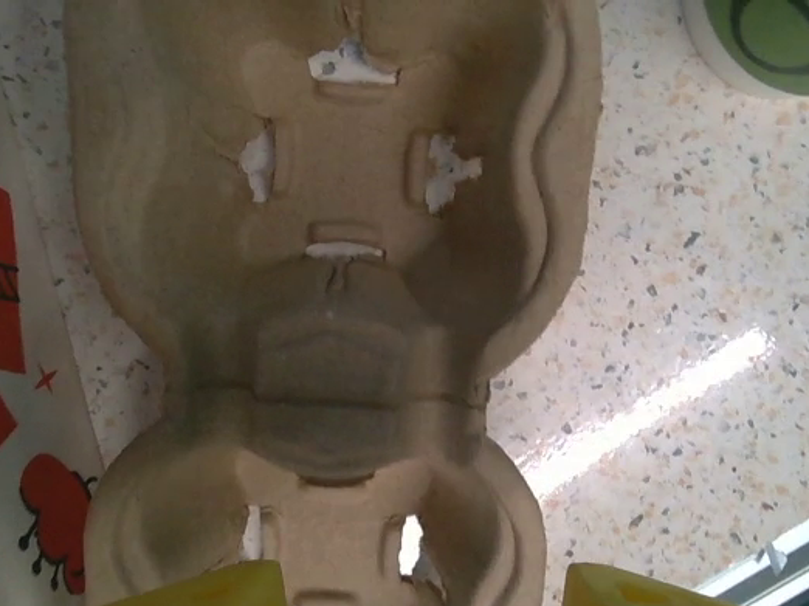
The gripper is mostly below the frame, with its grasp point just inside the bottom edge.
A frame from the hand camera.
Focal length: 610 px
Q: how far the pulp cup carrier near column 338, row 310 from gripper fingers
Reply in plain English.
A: That's about 0.06 m.
